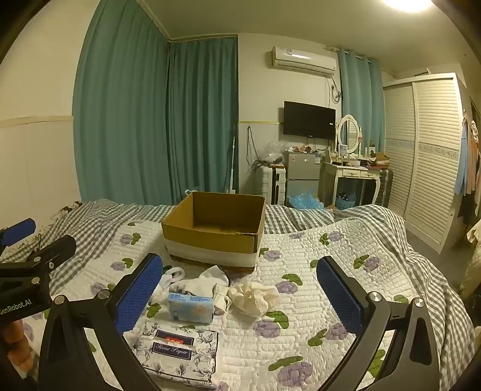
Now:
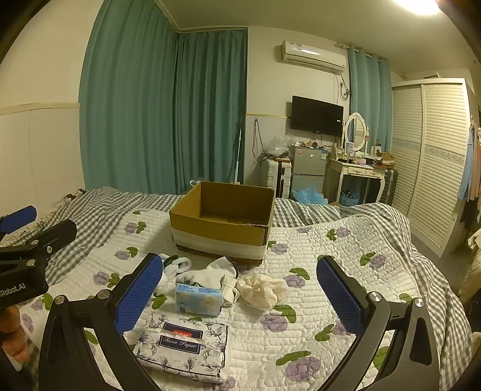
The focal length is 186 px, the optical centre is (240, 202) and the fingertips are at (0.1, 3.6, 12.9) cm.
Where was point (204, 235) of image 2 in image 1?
[196, 245]
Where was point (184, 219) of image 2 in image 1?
[176, 230]
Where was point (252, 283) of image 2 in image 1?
[243, 290]
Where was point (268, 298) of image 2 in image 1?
[258, 305]
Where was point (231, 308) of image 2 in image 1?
[223, 315]
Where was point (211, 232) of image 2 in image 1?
[202, 242]
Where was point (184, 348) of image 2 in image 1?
[176, 354]
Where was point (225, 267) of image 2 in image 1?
[217, 275]
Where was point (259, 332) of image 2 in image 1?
[251, 338]
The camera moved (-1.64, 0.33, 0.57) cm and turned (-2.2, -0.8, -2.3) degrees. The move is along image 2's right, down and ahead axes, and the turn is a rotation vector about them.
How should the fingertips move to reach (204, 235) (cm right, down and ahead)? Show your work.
In image 1: (196, 245)
Lens distortion: small
Without the rotation = (196, 245) rotated by (2.2, 0.8, 2.3) degrees = (198, 236)
Parallax in x = 198 − 204 = -6 px, too small to triangulate
Estimated depth ≈ 36.1 cm
Right of the camera ≈ -7.0 cm
Down from the camera ≈ 6.6 cm
Offset = (right, down, depth) − fingertips = (-7.0, 6.6, 36.1) − (0.1, 3.6, 12.9) = (-7.1, 3.0, 23.2) cm
Between the fingers? no
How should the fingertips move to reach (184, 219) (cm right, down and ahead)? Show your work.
In image 1: (176, 230)
Lens distortion: small
Without the rotation = (176, 230) rotated by (2.2, 0.8, 2.3) degrees = (178, 220)
Parallax in x = 178 − 184 = -6 px, too small to triangulate
Estimated depth ≈ 35.6 cm
Right of the camera ≈ -11.1 cm
Down from the camera ≈ 3.4 cm
Offset = (right, down, depth) − fingertips = (-11.1, 3.4, 35.6) − (0.1, 3.6, 12.9) = (-11.2, -0.2, 22.7) cm
Between the fingers? no
